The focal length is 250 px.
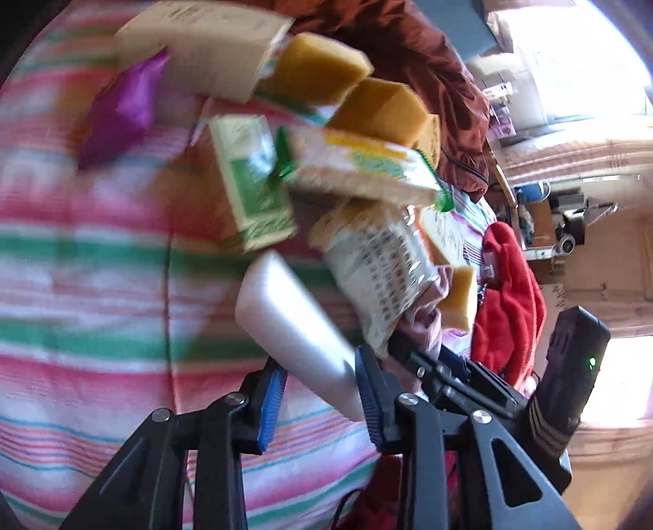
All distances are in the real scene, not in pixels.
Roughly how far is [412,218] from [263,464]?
18.5cm

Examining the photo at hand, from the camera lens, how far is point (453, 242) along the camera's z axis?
21.0 cm

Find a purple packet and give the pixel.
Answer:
(122,109)

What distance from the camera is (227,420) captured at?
0.065 metres

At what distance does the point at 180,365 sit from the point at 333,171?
4.77 inches

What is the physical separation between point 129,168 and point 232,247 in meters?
0.075

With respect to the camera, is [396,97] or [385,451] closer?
[385,451]

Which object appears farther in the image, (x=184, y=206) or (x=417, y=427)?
(x=184, y=206)

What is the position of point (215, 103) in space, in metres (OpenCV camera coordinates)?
(-0.067, -0.116, 0.119)

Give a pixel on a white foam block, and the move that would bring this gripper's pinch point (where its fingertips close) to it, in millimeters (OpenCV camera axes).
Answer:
[289, 321], offset (-11, -21, -37)

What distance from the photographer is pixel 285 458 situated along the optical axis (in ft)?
0.452

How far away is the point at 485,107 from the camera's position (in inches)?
9.57

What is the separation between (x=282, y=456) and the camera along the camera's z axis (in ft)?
0.449

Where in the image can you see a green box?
(253,183)

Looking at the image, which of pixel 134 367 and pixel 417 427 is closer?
pixel 417 427

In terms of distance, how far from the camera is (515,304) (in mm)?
361

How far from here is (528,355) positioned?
33.1 centimetres

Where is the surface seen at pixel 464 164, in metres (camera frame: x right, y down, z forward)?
(0.218, -0.183, 0.304)

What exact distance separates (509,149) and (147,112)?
1.621 meters

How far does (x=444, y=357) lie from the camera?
6.91 inches
